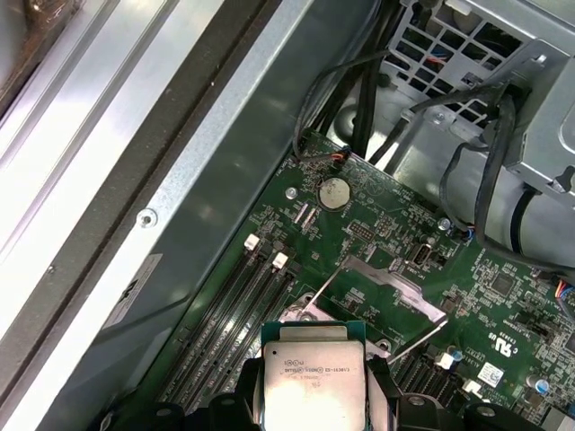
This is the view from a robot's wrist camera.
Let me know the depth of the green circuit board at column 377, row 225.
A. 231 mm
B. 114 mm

A

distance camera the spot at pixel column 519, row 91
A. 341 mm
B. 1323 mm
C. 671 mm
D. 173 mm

D

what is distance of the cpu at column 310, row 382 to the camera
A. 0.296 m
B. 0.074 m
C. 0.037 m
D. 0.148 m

D

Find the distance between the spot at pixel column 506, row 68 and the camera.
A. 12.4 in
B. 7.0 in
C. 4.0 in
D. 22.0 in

B

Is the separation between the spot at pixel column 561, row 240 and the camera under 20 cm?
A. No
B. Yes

A

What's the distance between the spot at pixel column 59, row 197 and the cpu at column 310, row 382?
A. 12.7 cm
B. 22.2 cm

B

